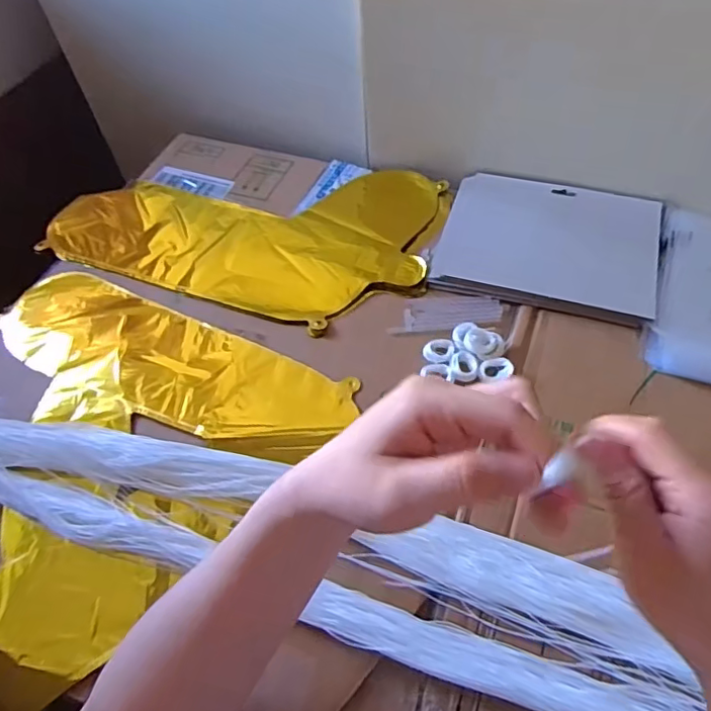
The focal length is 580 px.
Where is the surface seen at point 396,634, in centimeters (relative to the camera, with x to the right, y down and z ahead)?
(2.8, 18.8, 39.0)

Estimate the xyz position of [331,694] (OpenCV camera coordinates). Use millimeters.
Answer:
(-16, 225, 384)

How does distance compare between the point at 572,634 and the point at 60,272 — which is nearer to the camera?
the point at 572,634

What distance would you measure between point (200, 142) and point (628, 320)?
56.1 cm

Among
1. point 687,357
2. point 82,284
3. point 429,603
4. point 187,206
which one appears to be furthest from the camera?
point 187,206

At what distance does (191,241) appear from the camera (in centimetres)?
63.4

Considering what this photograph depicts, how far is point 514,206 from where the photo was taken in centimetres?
62.2

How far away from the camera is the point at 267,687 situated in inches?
15.46

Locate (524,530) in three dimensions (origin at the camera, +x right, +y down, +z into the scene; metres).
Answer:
(0.126, 0.130, 0.431)

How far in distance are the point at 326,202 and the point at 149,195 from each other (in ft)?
0.694

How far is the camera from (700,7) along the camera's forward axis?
1.864 feet

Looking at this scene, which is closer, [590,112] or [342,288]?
[342,288]

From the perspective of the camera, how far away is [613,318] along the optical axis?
53.6 centimetres

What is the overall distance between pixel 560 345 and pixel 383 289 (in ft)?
0.568

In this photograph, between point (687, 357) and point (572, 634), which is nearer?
point (572, 634)

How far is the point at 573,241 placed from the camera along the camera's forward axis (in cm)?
59.4

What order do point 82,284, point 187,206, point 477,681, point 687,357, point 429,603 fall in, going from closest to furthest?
point 477,681, point 429,603, point 687,357, point 82,284, point 187,206

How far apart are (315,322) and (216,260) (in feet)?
0.457

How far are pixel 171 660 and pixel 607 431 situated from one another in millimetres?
243

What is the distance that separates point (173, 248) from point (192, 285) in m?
0.062

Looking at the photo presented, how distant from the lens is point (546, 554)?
402 millimetres

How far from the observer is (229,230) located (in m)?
0.636

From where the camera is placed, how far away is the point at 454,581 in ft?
1.328
